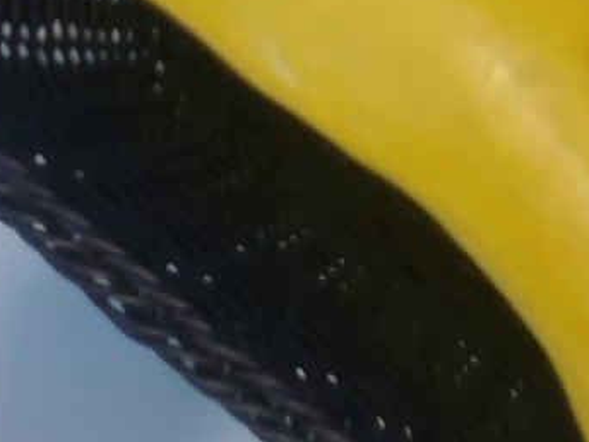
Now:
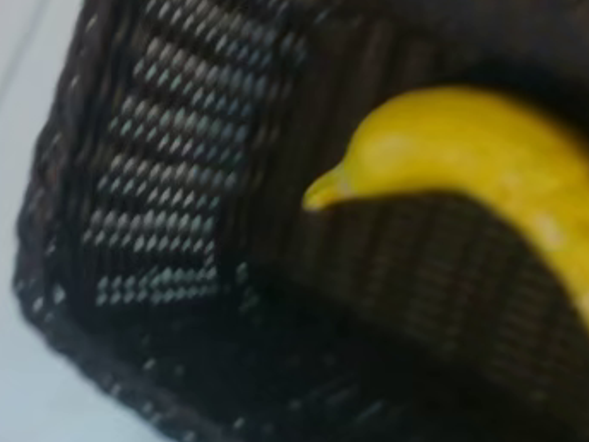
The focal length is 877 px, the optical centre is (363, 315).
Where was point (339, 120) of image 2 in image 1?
out of view
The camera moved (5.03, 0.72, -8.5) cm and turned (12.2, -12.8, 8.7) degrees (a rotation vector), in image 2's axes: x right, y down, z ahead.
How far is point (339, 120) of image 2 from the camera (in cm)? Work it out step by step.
Match in image 1: out of view, so can't triangulate
Estimated depth ≈ 39.6 cm
